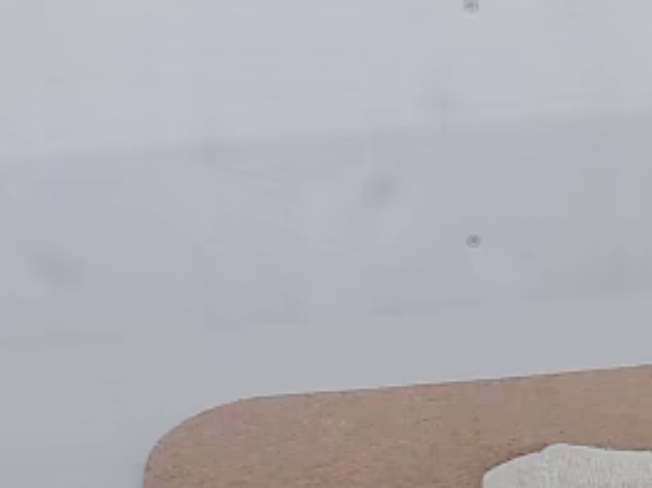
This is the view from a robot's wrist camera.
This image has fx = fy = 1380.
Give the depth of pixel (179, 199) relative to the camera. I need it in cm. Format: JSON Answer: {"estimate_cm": 78.3}
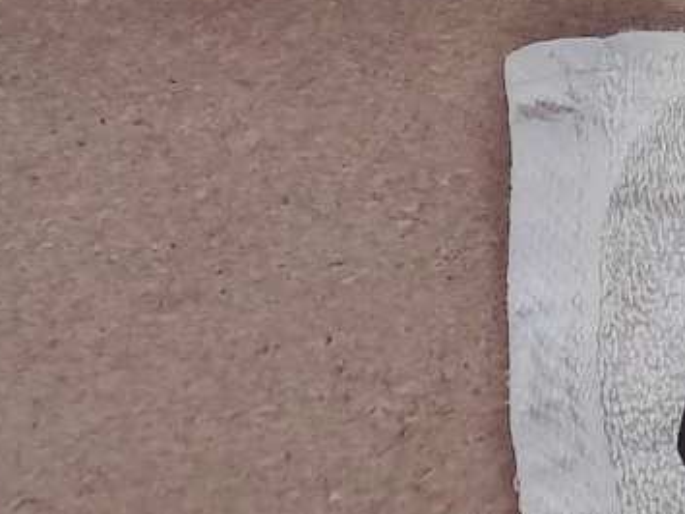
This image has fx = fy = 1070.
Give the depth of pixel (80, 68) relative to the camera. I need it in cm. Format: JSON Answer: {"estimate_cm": 19.5}
